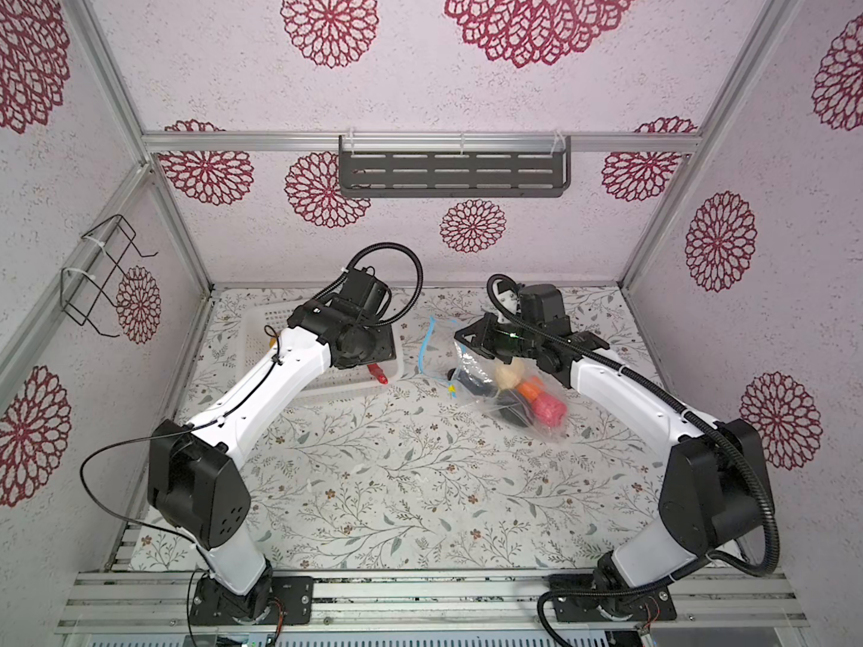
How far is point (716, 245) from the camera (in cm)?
94.6
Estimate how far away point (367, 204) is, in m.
1.092
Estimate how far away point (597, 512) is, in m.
0.855
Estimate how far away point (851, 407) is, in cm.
66.9
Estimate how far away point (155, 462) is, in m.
0.461
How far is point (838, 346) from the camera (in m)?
0.687
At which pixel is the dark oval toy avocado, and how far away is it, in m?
(517, 416), 0.882 m
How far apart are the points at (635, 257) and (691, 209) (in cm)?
19.7
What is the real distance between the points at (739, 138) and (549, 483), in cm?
78.1
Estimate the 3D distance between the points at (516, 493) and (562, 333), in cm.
36.9
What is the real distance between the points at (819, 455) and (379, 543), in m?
0.749
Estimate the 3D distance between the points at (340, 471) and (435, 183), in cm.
63.4
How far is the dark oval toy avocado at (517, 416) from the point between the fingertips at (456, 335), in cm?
20.4
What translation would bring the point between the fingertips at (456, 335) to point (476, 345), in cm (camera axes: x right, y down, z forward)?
1.9, 1.6, -10.3
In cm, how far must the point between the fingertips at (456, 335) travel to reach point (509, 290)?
13.6
